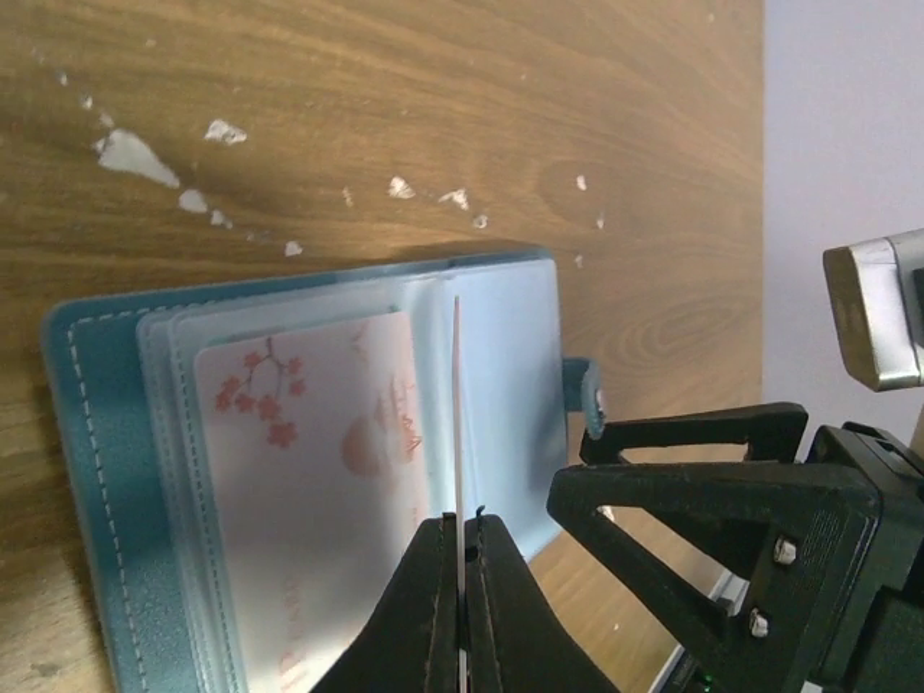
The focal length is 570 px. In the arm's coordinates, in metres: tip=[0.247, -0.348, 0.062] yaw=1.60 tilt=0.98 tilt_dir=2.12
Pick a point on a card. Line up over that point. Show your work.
Card: pixel (312, 426)
Spot straight below the gripper: (322, 516)
Error right in the image ≈ -0.002 m
Error up in the image ≈ 0.019 m
Image right, in the arm's axes = (cos(yaw), sin(yaw)) = (cos(1.60), sin(1.60)) = (-0.029, 1.000)
Image up, in the arm's axes = (-sin(yaw), cos(yaw)) = (-1.000, -0.029)
Move = error right × image right + error up × image up = -0.002 × (-0.029, 1.000) + 0.019 × (-1.000, -0.029) = (-0.019, -0.003) m
Target = tip + move = (0.247, -0.348) + (-0.019, -0.003) = (0.228, -0.351) m
Distance to move = √((-0.019)² + (-0.003)²) = 0.019 m
Lined up before the move (within 0.02 m)? 0.019 < 0.02, so yes
